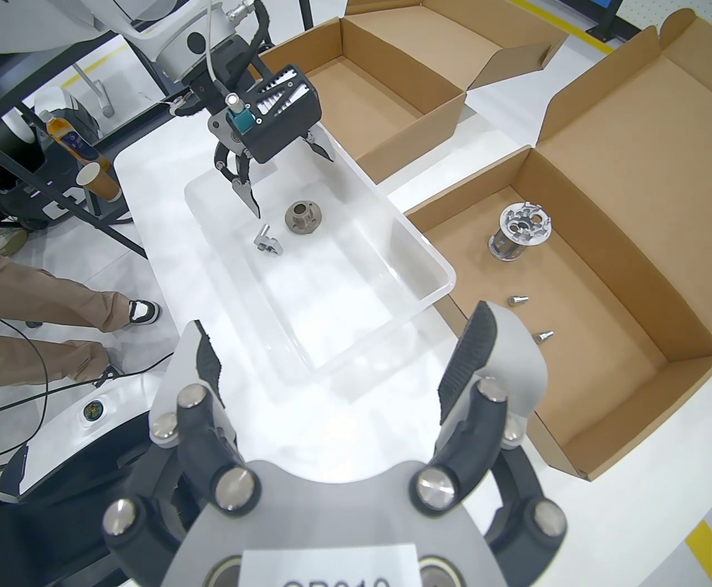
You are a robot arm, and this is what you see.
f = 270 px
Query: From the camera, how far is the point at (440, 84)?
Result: Approx. 15.6 inches.
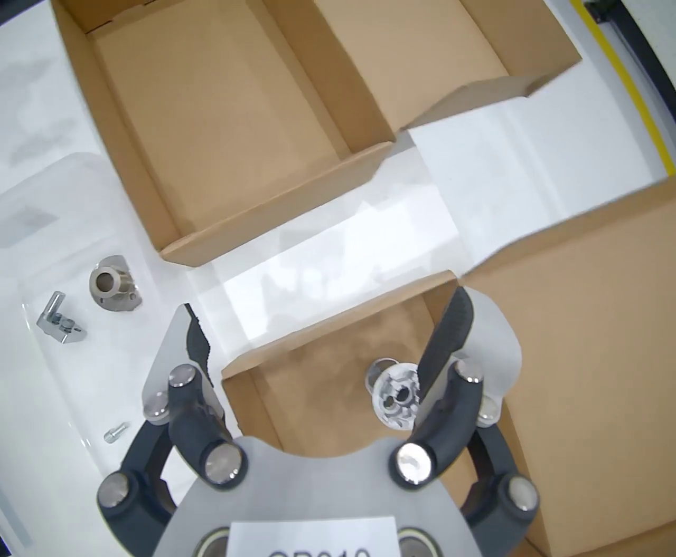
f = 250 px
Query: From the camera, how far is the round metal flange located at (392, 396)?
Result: Approx. 8.5 inches.
